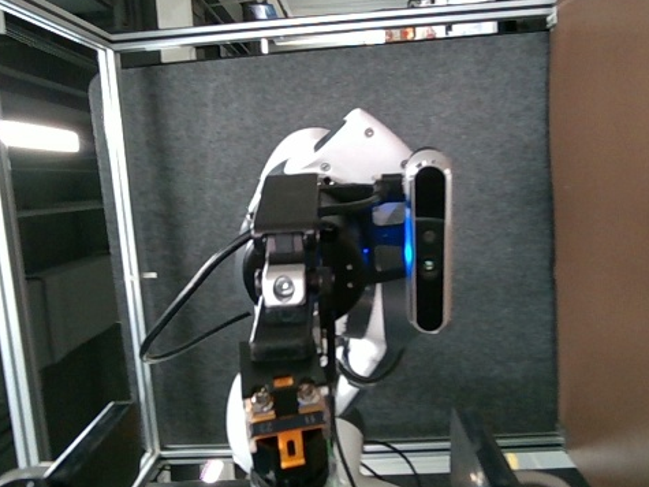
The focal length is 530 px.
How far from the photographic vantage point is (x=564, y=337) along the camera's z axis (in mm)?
1396

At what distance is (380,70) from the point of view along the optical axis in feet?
4.66

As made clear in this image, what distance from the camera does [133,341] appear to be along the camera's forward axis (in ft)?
5.00

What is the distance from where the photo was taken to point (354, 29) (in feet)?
4.53

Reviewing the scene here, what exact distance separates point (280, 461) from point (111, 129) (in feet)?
4.53

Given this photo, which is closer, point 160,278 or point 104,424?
point 104,424

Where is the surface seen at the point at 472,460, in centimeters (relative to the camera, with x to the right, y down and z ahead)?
(3.4, 5.0, 12.4)

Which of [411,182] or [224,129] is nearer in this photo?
[411,182]

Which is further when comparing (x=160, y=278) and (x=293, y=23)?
(x=160, y=278)

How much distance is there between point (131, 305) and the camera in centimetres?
148.5

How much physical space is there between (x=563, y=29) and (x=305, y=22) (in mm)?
649

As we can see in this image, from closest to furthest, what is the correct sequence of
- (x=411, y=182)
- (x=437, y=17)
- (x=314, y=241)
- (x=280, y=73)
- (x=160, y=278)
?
1. (x=314, y=241)
2. (x=411, y=182)
3. (x=437, y=17)
4. (x=280, y=73)
5. (x=160, y=278)

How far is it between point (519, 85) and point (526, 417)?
939mm

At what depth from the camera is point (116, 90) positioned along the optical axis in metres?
1.42

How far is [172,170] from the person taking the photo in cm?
151.3

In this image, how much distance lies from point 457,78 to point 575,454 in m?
1.04

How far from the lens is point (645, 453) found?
3.322 feet

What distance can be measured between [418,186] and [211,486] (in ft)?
4.61

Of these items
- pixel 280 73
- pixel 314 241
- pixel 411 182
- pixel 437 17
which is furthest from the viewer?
pixel 280 73

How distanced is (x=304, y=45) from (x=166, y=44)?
0.36 meters

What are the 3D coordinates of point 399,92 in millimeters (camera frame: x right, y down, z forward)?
(205, -412, 1425)

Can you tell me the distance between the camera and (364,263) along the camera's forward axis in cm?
33.6

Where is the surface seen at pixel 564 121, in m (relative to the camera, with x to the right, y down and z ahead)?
(0.599, -0.305, 1.291)
